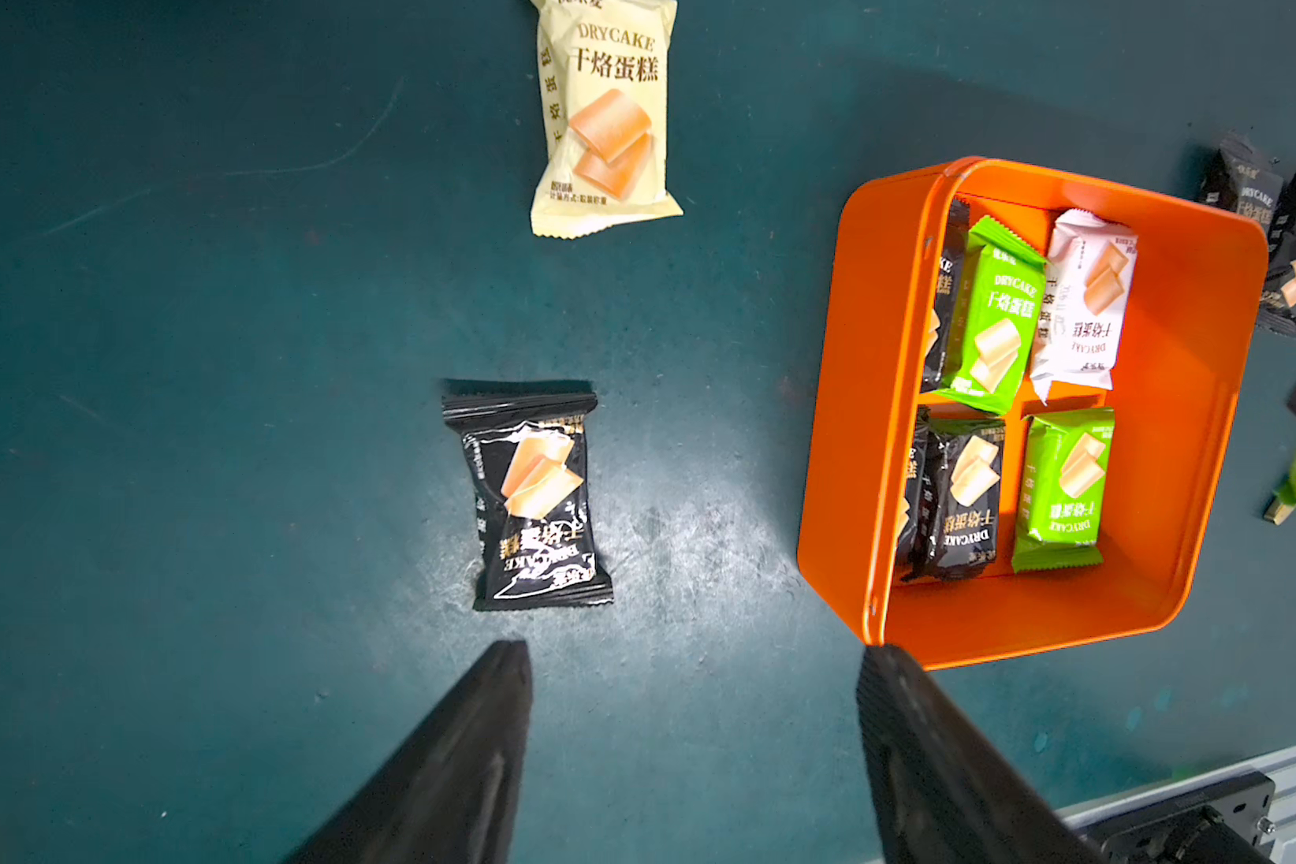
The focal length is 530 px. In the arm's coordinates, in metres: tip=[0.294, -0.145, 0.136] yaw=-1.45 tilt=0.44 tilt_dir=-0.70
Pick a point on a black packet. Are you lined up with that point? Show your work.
Black packet: pixel (534, 499)
Spot straight below the gripper: (597, 459)
Gap right in the picture ≈ -0.025 m
Gap up in the picture ≈ -0.007 m
Picture right, in the arm's axes = (cos(yaw), sin(yaw)) = (cos(-1.45), sin(-1.45)) = (0.121, -0.993)
Picture up, in the arm's axes = (-sin(yaw), cos(yaw)) = (0.993, 0.121)
Move = gap right × picture right + gap up × picture up = -0.025 × (0.121, -0.993) + (-0.007) × (0.993, 0.121) = (-0.010, 0.024) m
New position = tip + move = (0.294, -0.145) + (-0.010, 0.024) = (0.284, -0.121) m
Length of the move = √((-0.010)² + 0.024²) = 0.026 m
Lined up (within 0.02 m)? 0.026 ≥ 0.02, so no
